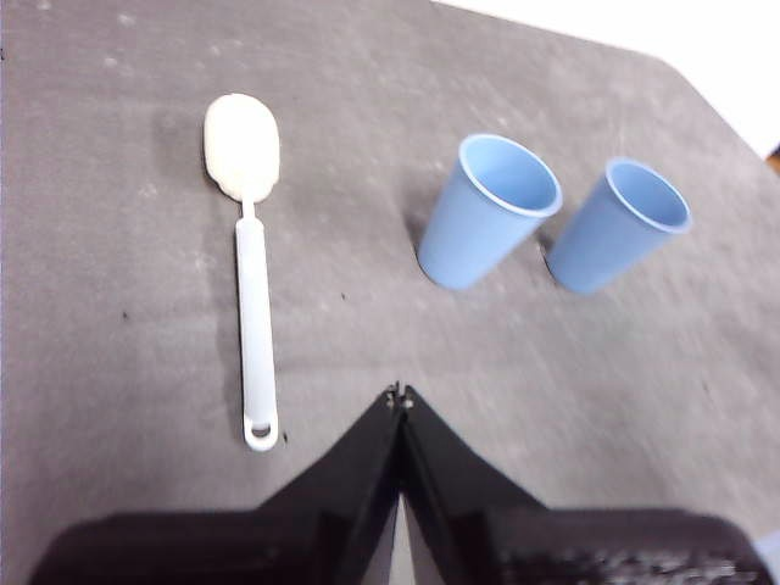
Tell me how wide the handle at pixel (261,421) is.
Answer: ~1.8 cm.
